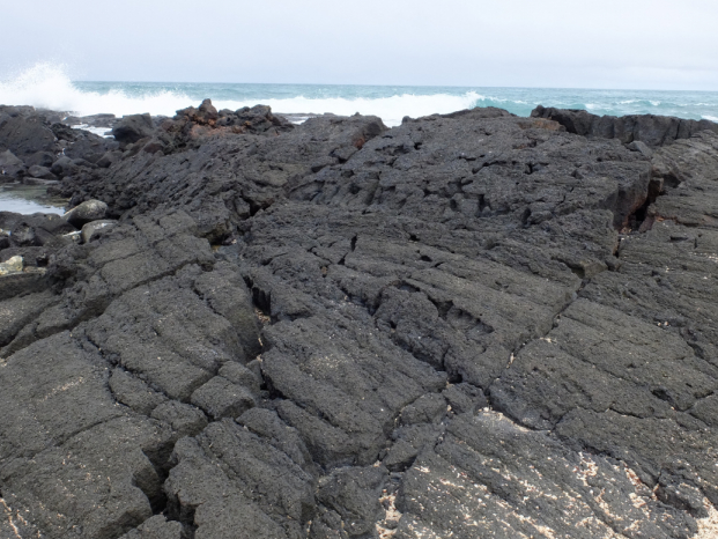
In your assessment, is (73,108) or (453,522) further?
(73,108)

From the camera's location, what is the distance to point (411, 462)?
4017 millimetres

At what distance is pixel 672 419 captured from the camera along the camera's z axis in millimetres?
4115

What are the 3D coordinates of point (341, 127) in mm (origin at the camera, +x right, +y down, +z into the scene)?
(-347, -2888, 11471)

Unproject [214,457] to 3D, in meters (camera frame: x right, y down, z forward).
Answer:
(-0.98, 1.27, 3.93)

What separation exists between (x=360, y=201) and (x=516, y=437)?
5.16 meters

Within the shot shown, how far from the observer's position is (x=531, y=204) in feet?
22.8

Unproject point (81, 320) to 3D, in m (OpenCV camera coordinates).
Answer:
(-2.91, 0.53, 6.10)

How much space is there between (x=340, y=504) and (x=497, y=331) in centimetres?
216

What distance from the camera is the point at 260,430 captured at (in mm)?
4149

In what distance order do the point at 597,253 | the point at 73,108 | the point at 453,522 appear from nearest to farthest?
the point at 453,522
the point at 597,253
the point at 73,108

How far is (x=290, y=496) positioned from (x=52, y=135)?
2517 centimetres

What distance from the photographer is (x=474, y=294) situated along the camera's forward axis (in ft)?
18.3

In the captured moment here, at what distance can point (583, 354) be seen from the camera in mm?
4759

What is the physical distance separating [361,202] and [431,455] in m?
5.15

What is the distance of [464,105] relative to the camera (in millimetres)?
48034

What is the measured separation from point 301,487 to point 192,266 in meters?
3.84

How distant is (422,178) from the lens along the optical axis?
829 centimetres

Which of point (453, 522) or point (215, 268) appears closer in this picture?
point (453, 522)

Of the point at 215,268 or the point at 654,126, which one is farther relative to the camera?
the point at 654,126

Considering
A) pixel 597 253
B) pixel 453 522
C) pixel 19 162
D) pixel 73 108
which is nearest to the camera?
pixel 453 522

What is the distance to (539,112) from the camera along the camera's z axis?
10.9 metres

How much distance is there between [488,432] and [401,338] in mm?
1303
